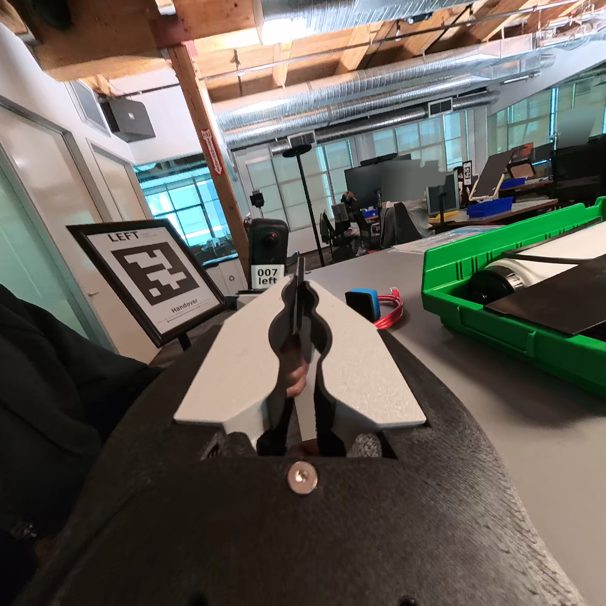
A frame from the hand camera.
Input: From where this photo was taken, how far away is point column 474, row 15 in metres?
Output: 3.85
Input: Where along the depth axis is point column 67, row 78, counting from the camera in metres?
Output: 2.52
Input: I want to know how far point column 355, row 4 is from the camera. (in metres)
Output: 2.13
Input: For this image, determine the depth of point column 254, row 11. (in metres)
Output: 2.19
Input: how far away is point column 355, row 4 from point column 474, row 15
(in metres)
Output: 3.32
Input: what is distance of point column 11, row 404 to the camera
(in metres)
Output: 0.22
